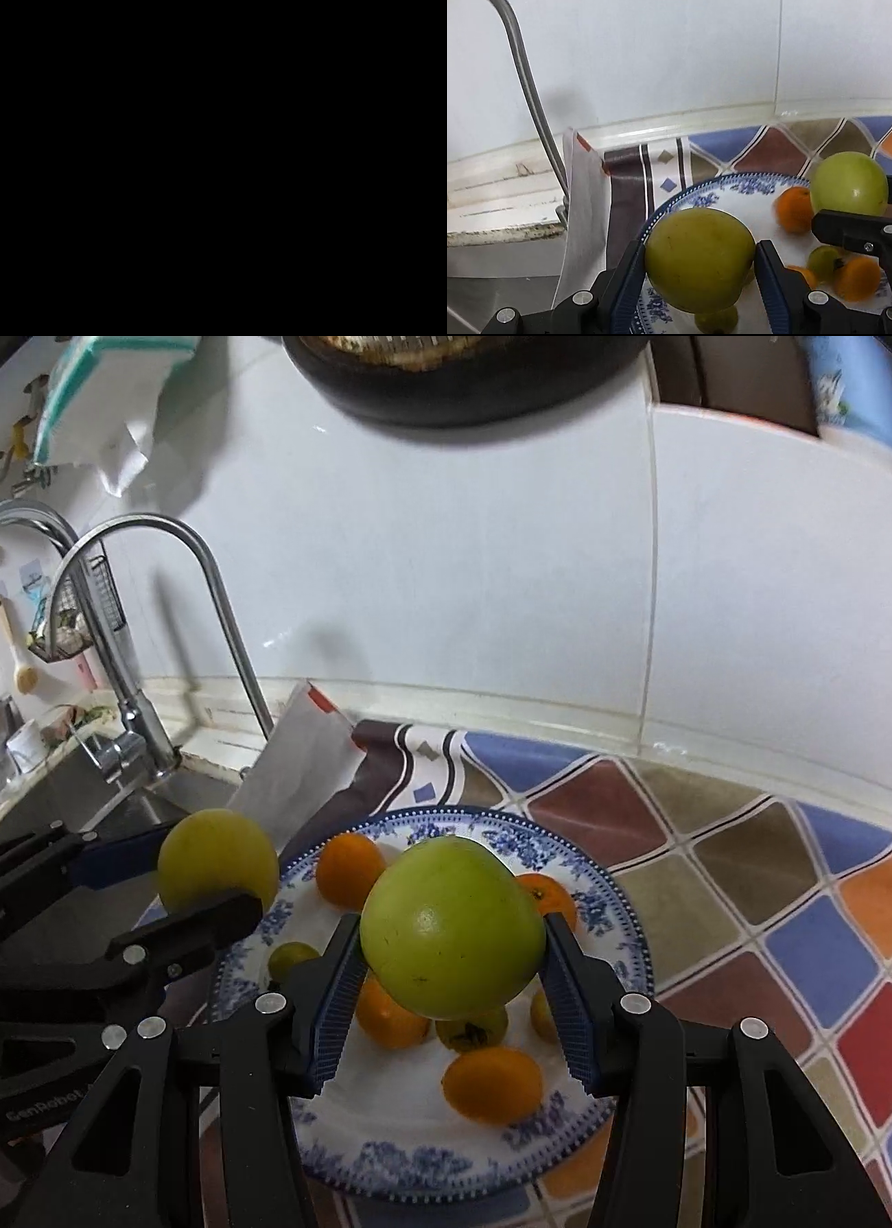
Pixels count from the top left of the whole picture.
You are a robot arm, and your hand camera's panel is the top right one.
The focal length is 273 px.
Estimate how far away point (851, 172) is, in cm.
13.1
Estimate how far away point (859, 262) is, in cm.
16.6
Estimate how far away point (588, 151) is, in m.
0.235
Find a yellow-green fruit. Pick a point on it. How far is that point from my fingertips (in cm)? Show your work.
Where the fingertips would meet: pixel (699, 248), depth ≈ 13.1 cm
Yellow-green fruit: pixel (699, 259), depth ≈ 9.4 cm
Ahead = object depth − fingertip depth = 9.4 − 13.1 = -3.7 cm
Right of the fingertips ≈ 0.0 cm
Down from the fingertips ≈ -0.5 cm
Straight-line distance = √(ahead² + right² + down²) = √((-3.7)² + 0.0² + (-0.5)²) = 3.7 cm
